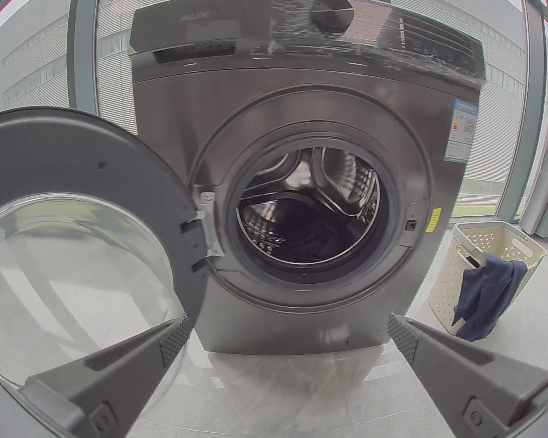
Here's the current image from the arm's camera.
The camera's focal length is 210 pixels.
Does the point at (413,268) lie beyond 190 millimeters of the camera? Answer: yes
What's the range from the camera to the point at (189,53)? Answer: 230 millimeters
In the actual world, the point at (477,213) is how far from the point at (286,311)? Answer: 1845 millimeters
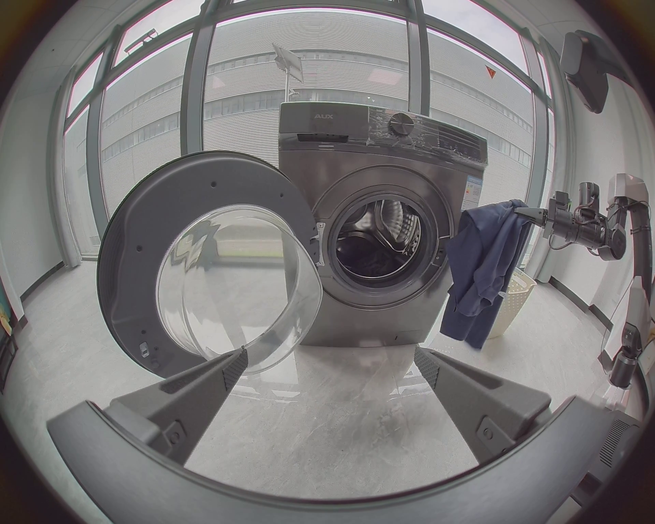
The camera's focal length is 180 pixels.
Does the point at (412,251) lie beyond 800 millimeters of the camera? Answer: no
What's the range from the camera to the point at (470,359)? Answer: 606 millimeters
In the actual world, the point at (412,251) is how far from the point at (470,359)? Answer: 605 millimeters
